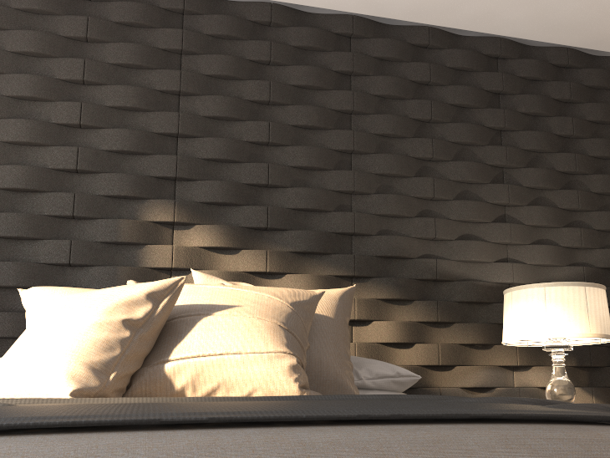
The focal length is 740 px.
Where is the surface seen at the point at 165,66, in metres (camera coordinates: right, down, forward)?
(-0.62, -0.73, 3.38)

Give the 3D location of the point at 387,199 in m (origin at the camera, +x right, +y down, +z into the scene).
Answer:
(0.39, -0.14, 3.43)

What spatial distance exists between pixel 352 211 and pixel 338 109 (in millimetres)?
494

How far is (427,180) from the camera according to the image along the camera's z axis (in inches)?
138

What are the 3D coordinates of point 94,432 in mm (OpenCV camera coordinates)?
(-321, 312, 1152)

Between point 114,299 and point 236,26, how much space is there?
5.96 ft

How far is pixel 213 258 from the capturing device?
3.23m

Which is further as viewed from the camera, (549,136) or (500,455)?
(549,136)

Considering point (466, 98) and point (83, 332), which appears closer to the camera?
point (83, 332)

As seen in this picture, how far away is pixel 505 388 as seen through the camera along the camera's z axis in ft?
11.0

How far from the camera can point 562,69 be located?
387 cm

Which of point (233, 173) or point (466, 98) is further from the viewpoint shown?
point (466, 98)

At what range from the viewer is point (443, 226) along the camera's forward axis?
347 cm

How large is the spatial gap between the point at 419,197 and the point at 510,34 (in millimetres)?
1040

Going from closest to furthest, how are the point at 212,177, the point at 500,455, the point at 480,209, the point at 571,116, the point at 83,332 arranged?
the point at 500,455, the point at 83,332, the point at 212,177, the point at 480,209, the point at 571,116

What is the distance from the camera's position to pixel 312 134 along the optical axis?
3465 mm

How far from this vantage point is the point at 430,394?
3.27 meters

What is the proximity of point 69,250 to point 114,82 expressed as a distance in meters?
0.77

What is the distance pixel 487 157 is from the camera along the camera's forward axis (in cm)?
362

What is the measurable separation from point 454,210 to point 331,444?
8.33ft

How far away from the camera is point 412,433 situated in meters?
1.18

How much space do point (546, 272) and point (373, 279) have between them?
0.91 meters

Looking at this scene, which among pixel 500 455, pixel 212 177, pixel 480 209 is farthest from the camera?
pixel 480 209
